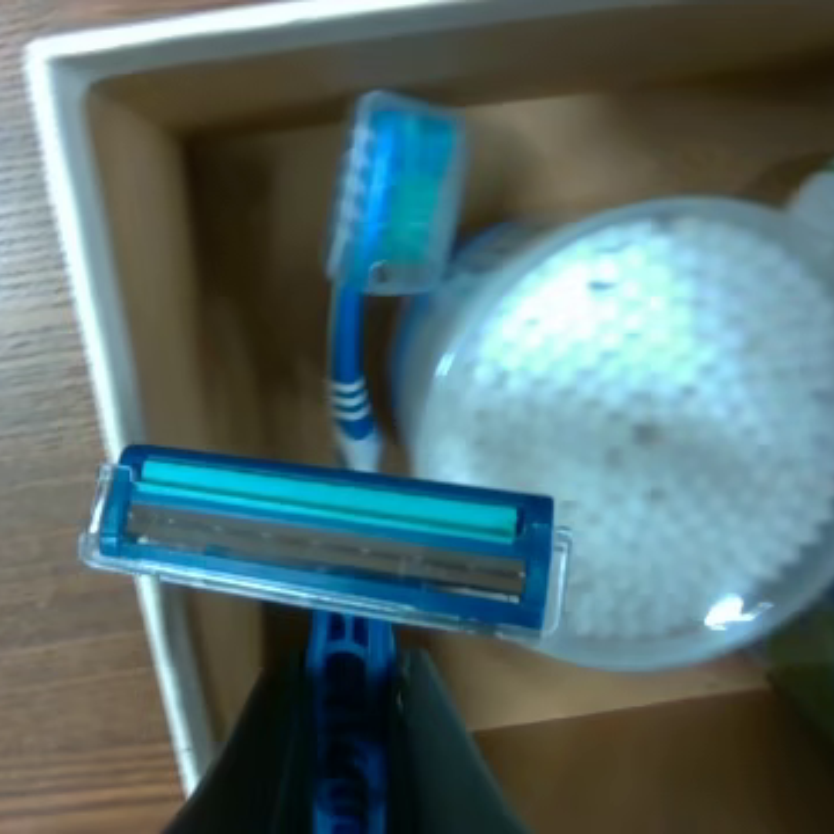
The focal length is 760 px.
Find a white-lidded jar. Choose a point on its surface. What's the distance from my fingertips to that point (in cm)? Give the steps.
Where the fingertips would meet: pixel (348, 684), depth ≈ 9.5 cm
White-lidded jar: pixel (649, 374), depth ≈ 12.0 cm
Ahead = object depth - fingertip depth = 12.0 - 9.5 = 2.5 cm
Right of the fingertips ≈ 4.8 cm
Down from the fingertips ≈ -4.1 cm
Total distance = √(ahead² + right² + down²) = √(2.5² + 4.8² + (-4.1)²) = 6.8 cm
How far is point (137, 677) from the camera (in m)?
0.223
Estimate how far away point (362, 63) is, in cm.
11.6
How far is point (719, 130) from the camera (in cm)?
18.8
